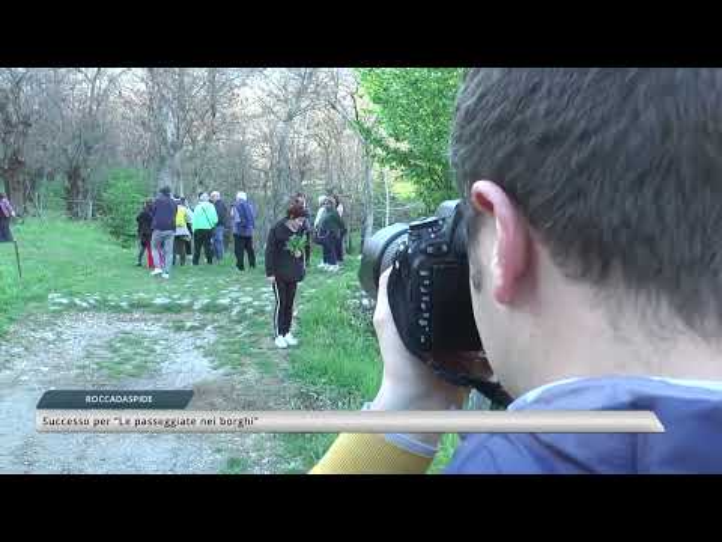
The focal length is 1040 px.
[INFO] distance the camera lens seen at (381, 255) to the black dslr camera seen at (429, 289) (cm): 10.9
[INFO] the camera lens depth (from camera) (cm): 87.6
